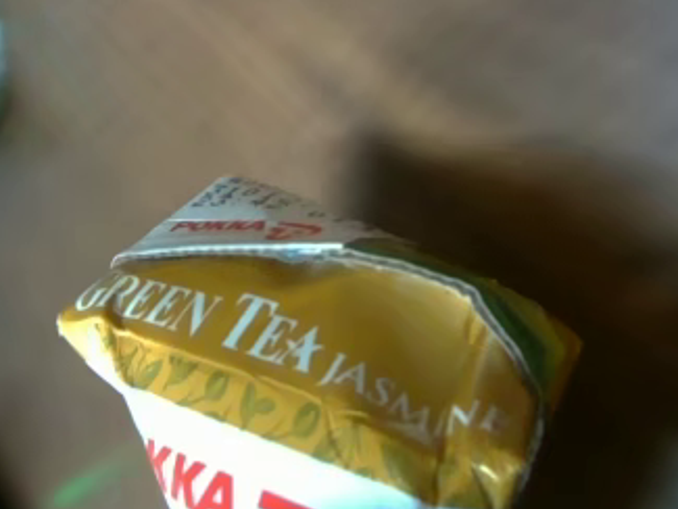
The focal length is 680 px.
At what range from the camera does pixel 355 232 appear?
0.084 metres

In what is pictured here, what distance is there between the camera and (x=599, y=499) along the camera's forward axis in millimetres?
103

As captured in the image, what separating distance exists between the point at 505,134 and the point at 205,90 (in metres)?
0.071

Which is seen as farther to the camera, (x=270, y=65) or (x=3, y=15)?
(x=3, y=15)

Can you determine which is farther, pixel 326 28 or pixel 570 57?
pixel 326 28

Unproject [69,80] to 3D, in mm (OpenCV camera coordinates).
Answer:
(-75, -48, 184)

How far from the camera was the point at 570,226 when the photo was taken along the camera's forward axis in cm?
9.3

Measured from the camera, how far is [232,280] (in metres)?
0.076

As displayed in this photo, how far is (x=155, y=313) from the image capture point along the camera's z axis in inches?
2.94

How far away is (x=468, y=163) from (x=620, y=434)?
0.045 meters

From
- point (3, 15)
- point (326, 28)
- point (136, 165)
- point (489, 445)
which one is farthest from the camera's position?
point (3, 15)

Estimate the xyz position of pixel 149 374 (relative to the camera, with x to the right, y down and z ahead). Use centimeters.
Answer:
(-2.0, 1.2, 7.0)

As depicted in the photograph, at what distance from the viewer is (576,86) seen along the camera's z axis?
0.087 meters

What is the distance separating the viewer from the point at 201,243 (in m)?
0.082

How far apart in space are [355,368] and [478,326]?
14 mm

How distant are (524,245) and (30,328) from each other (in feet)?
0.776

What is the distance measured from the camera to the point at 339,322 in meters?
0.070

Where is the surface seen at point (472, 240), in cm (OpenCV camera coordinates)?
(2.1, -0.2, 10.6)

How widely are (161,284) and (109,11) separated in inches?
4.23

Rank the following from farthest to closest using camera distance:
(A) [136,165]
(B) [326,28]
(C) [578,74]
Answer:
(A) [136,165] > (B) [326,28] > (C) [578,74]

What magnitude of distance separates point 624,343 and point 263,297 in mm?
51

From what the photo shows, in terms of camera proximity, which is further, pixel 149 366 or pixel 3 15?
pixel 3 15

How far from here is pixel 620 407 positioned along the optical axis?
0.096 meters
